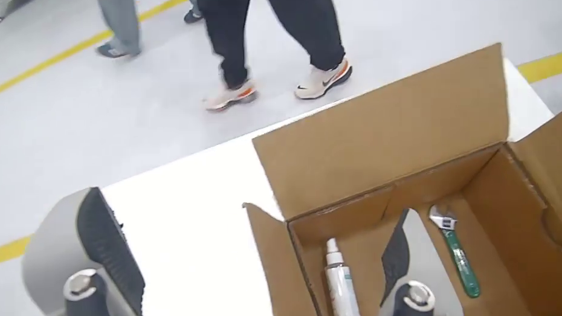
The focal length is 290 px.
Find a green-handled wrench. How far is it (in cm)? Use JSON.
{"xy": [445, 220], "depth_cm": 44.8}
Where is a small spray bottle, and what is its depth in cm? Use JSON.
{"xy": [337, 273], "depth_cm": 45.2}
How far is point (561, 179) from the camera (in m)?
0.291
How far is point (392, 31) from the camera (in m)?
1.295
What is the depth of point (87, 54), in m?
1.838
